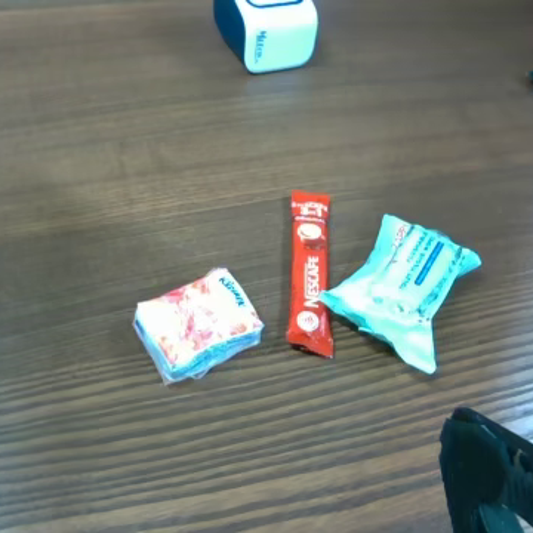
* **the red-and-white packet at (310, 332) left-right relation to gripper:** Right.
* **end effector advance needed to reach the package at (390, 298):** 20.8 centimetres.
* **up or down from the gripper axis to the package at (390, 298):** Down.
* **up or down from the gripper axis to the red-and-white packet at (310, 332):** Down.
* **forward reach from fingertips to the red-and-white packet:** 20.0 centimetres.
